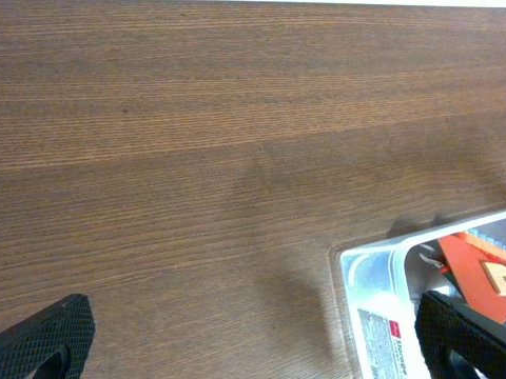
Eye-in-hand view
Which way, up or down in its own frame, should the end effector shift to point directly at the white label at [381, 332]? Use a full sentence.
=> To aim directly at the white label at [381, 332], the end effector must shift, in its own frame, down.
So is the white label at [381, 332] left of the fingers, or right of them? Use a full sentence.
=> The white label at [381, 332] lies to the gripper's right.
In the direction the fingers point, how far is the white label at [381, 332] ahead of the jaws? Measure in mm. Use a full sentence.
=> The gripper's remaining advance to be level with the white label at [381, 332] is 130 mm.
